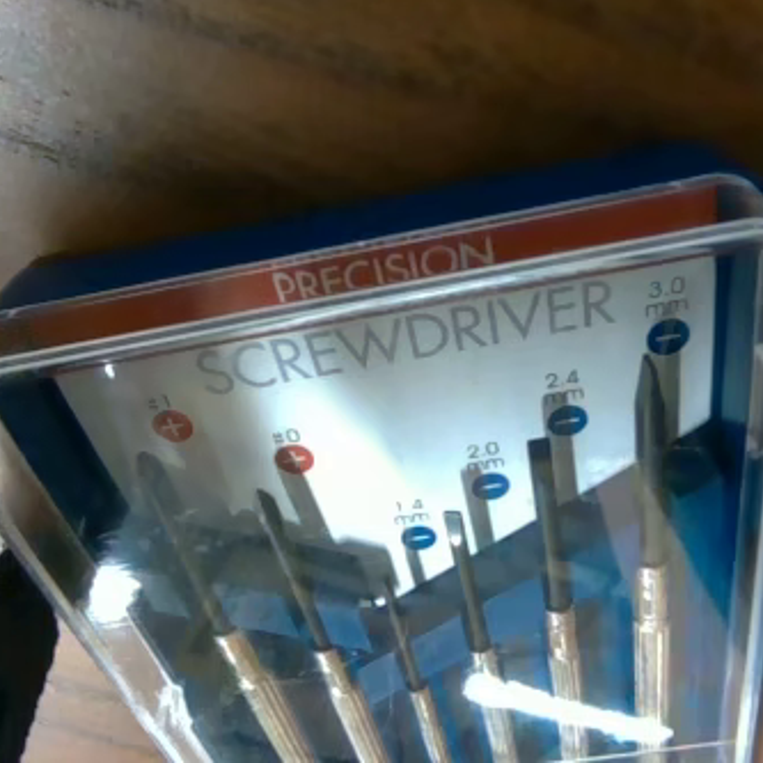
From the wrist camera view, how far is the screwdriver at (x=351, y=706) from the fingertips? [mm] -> The gap is 12 mm.
